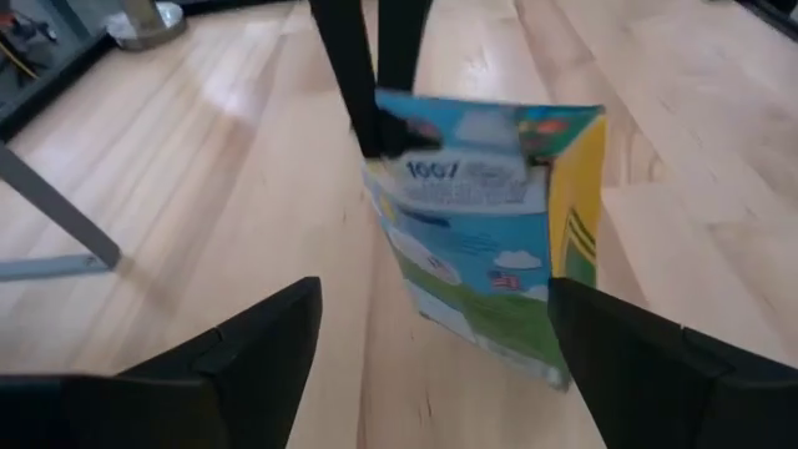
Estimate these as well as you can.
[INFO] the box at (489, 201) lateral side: right
